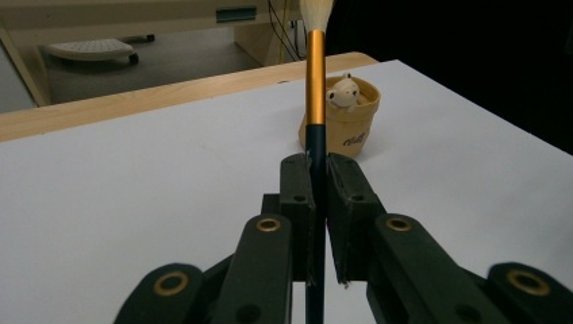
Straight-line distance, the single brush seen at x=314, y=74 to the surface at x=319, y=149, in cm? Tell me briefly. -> 2.3 cm or so.
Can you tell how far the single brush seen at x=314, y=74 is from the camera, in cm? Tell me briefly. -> I'd say 9.2 cm.
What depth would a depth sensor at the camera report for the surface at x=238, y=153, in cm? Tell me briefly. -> Roughly 34.3 cm.
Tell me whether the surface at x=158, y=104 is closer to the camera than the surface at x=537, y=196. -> no
